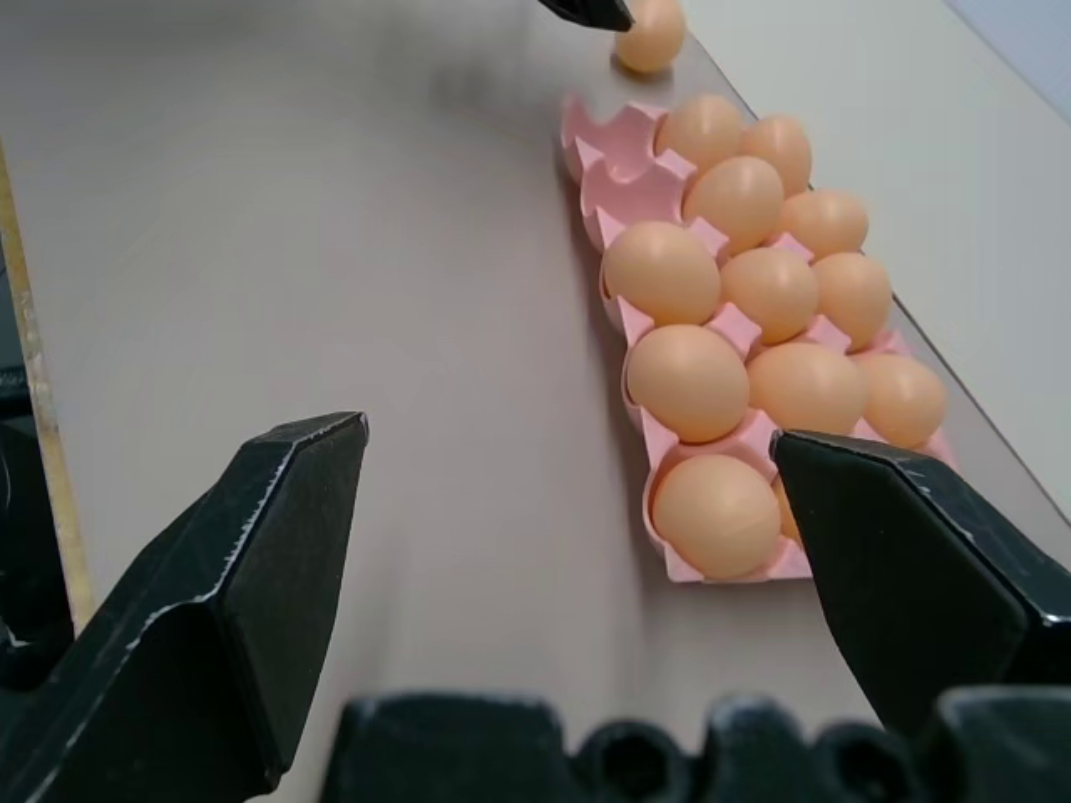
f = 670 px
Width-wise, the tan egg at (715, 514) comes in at 0.040 meters.
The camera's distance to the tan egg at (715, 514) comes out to 0.201 meters.
